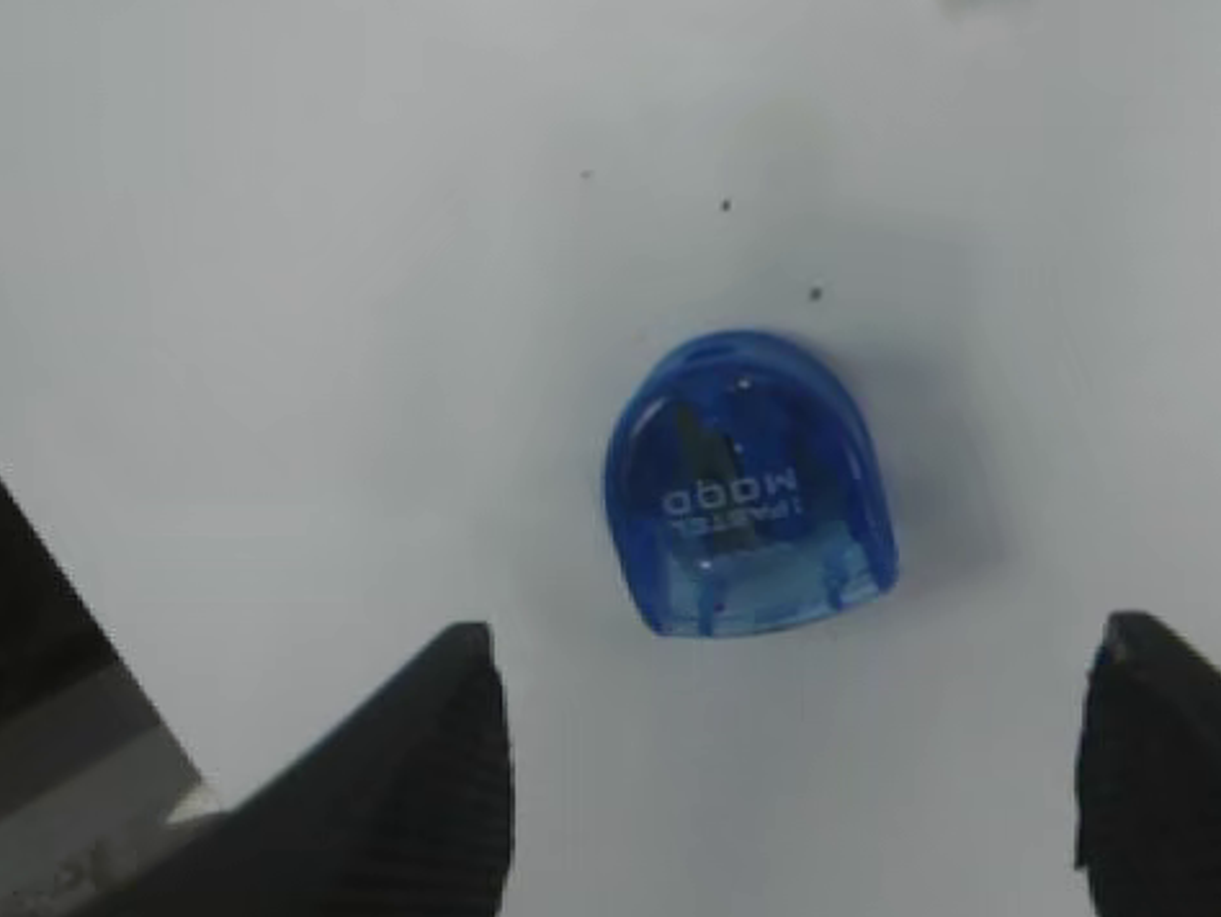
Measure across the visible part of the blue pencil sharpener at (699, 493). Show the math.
True size ~ 3.7 cm
Endpoints: (605, 517), (875, 450)
Size in the image = sqrt((875 - 605)**2 + (517 - 450)**2) = 278 px
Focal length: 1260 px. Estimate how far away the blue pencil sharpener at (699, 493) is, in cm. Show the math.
Distance from the camera = focal length * true size / size in the image = 1260 * 3.7 / 278 = 16.8 cm
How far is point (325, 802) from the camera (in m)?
0.085
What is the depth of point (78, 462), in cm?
19.0
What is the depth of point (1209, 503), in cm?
18.2
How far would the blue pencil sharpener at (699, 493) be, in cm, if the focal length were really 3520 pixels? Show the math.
Distance from the camera = focal length * true size / size in the image = 3520 * 3.7 / 278 = 46.8 cm
